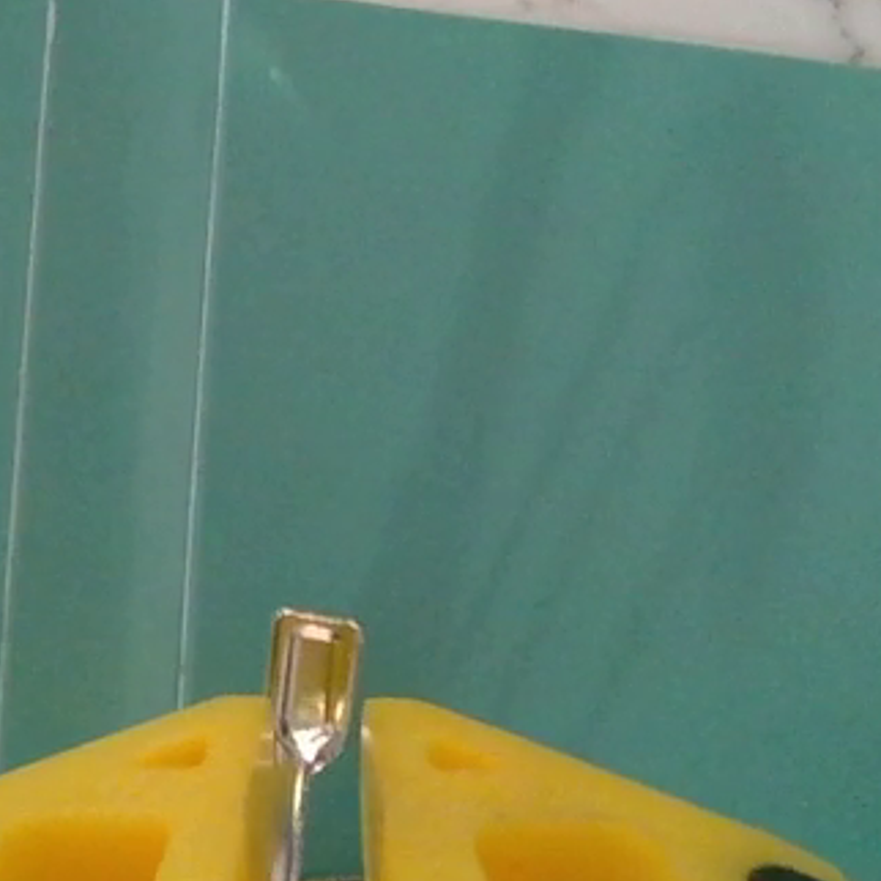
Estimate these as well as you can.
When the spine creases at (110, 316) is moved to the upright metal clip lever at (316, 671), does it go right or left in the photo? Right.
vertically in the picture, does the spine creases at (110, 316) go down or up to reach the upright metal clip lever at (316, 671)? Down.
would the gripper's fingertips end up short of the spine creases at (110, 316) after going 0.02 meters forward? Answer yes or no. Yes.
